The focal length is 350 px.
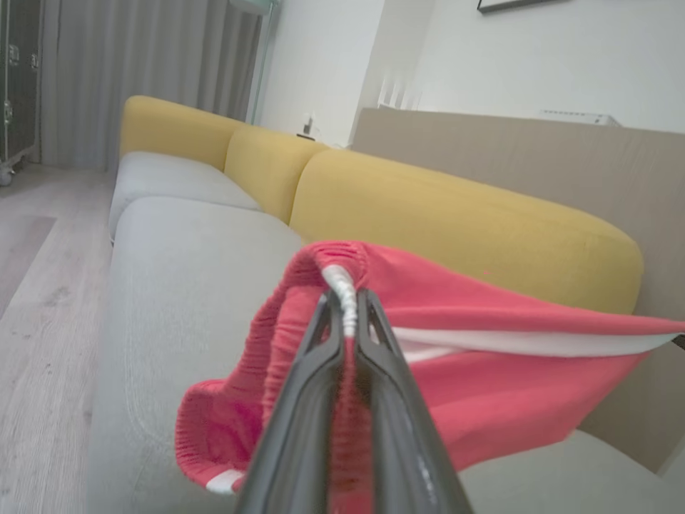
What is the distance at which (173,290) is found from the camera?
2.044ft

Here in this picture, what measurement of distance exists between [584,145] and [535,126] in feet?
0.51

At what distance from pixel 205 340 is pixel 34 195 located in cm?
205.6

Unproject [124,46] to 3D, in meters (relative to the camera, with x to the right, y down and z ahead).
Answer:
(-1.607, -1.553, 2.588)

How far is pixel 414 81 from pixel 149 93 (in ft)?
7.09

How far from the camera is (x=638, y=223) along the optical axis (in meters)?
0.73

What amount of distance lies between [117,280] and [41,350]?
0.41m

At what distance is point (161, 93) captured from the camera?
9.178ft

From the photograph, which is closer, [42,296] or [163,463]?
[163,463]

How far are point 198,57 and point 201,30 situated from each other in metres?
0.20

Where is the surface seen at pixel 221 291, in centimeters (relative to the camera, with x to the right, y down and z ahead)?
(-22.5, 6.5, 65.0)

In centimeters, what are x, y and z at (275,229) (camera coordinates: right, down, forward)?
(-22.9, -9.3, 121.2)

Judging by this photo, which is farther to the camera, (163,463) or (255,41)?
(255,41)

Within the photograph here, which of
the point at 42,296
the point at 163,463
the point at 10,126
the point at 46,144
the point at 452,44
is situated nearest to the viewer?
the point at 163,463

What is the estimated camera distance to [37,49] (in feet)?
7.12

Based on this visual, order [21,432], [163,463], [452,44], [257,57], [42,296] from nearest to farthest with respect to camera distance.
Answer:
[163,463] < [21,432] < [42,296] < [452,44] < [257,57]

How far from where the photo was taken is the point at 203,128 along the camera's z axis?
7.433 ft

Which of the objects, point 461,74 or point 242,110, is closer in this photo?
point 461,74

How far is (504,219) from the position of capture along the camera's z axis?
685 mm

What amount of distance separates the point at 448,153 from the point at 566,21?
59.1 centimetres

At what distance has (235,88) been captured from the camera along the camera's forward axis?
10.043 ft

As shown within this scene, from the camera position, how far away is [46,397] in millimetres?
735

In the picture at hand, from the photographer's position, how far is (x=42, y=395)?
73.5 cm
